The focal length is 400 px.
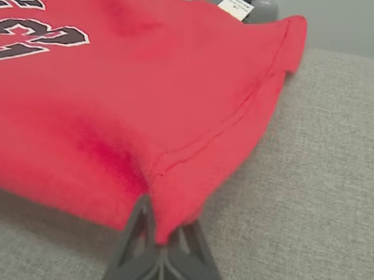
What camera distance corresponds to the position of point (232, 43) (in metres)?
0.27

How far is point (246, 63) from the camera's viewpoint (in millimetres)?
251

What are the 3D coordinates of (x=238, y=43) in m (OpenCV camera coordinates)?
(0.034, -0.063, 0.272)

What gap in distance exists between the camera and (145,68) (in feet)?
0.77

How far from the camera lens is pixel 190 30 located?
0.28m

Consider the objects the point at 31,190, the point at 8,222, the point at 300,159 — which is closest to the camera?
the point at 31,190

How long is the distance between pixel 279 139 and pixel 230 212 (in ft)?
0.19

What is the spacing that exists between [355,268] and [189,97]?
10.9 centimetres

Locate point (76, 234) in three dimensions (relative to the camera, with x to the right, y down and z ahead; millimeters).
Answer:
(-48, 41, 167)

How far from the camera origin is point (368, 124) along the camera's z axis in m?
0.23

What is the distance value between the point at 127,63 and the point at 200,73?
44 mm

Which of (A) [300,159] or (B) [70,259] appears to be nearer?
(B) [70,259]

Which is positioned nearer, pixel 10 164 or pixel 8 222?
pixel 10 164

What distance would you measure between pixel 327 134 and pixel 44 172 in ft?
0.49

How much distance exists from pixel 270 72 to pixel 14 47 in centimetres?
15.7

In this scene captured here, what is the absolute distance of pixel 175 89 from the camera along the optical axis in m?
0.21

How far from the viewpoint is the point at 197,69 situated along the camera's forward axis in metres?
0.23

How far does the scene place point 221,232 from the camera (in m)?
0.17

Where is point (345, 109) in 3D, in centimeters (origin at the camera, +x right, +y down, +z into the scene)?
(9.1, -1.7, 24.0)

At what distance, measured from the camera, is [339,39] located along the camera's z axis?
59.5cm

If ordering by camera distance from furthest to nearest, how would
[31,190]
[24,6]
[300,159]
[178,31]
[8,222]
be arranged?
[24,6] > [178,31] > [300,159] > [8,222] > [31,190]

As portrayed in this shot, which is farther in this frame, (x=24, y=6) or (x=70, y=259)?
(x=24, y=6)

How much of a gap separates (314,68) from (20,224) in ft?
0.68
